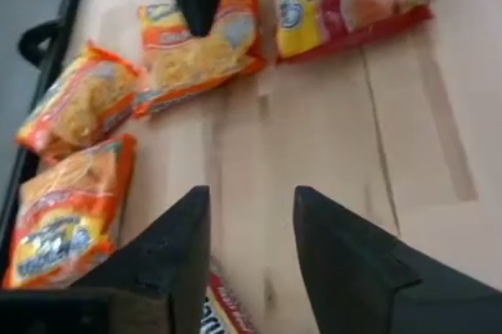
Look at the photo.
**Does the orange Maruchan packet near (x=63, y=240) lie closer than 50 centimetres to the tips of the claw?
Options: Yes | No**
Yes

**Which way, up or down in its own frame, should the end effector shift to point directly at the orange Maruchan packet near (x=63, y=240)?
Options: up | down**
down

